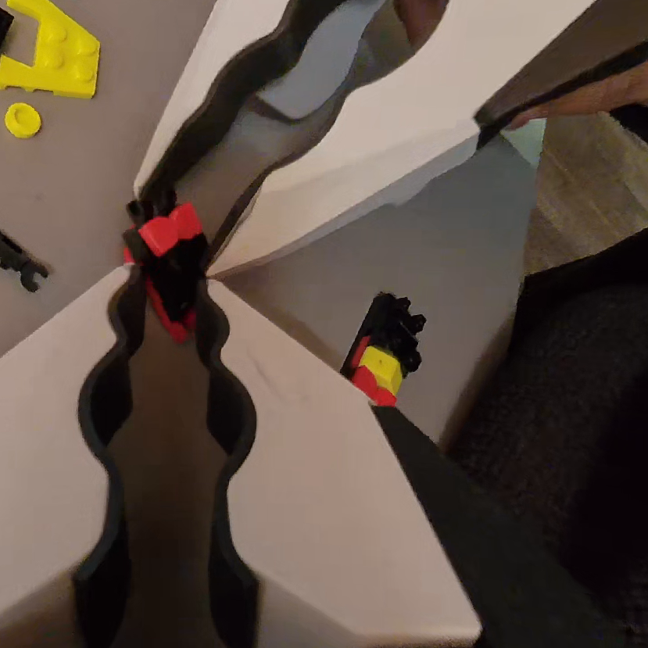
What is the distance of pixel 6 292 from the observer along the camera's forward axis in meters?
0.127

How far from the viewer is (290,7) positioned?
0.477ft

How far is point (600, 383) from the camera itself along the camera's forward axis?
241 mm

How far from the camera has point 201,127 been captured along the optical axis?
148 millimetres

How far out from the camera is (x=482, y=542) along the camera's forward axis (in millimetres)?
79

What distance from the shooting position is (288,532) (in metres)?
0.075

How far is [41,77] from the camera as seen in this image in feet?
0.467

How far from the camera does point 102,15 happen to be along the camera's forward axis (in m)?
0.165

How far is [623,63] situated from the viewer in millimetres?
141
